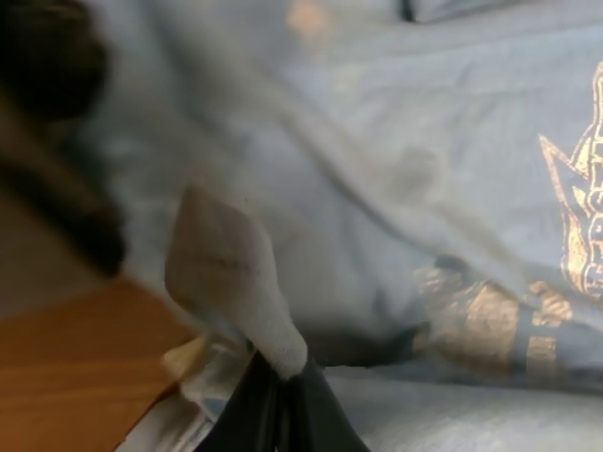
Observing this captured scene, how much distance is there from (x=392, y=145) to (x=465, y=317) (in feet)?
0.272

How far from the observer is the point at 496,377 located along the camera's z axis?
0.196 metres

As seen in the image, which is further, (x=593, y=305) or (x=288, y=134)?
(x=593, y=305)

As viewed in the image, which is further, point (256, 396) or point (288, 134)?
point (288, 134)

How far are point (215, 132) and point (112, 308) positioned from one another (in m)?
0.090

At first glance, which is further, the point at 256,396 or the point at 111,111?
the point at 111,111

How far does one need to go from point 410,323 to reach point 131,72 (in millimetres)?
152

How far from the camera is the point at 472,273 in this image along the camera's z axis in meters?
0.175

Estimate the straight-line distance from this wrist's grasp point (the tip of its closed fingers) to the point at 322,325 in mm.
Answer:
83

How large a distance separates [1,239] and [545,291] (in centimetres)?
20.9

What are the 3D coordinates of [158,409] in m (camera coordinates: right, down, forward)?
(-0.068, 0.087, 0.189)

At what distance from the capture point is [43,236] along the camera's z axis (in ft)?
0.394

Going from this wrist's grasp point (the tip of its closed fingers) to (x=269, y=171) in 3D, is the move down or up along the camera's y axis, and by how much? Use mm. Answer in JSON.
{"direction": "up", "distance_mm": 55}

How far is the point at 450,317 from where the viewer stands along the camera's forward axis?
0.181m

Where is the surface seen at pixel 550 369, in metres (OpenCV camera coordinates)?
(0.118, 0.068, 0.196)

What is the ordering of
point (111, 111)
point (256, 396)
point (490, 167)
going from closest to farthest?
point (256, 396), point (111, 111), point (490, 167)

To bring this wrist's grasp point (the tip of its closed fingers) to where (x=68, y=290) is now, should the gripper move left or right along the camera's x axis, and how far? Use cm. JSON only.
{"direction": "left", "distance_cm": 7.4}

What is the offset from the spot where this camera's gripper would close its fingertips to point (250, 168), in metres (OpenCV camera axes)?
(-0.015, -0.056, 0.062)

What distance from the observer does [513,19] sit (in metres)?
0.155

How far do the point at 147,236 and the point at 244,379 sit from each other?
0.338 ft

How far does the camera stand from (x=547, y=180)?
6.85 inches

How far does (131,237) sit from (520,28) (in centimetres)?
17.2

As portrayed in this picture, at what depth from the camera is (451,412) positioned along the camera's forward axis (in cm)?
19.2

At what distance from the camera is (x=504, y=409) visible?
0.193 meters

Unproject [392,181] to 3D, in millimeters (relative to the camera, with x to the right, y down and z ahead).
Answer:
(36, -18, 165)

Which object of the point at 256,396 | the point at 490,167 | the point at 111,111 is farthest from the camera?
the point at 490,167

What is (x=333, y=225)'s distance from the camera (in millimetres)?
164
